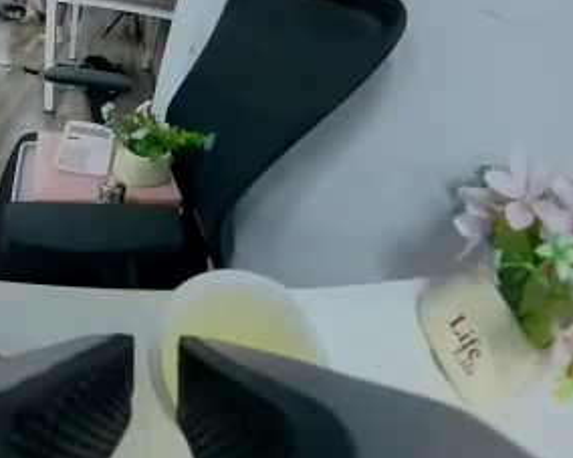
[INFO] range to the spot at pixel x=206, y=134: 0.608 m.
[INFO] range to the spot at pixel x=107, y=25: 2.784 m.
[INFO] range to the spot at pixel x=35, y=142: 0.545 m.
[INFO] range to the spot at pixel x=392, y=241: 0.478 m.
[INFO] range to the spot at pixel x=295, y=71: 0.475 m.
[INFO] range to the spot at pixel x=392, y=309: 0.311 m.
